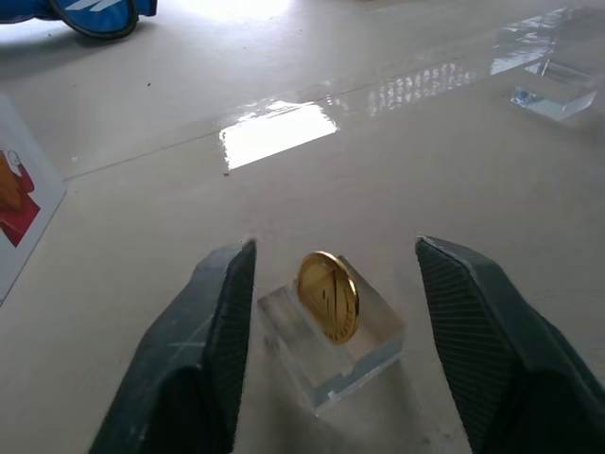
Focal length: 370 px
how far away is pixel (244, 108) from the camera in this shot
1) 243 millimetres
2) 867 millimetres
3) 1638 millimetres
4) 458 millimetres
1
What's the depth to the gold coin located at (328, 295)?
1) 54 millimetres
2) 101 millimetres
2
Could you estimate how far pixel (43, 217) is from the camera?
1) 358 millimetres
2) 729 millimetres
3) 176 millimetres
3
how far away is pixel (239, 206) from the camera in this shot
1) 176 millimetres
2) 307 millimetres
1
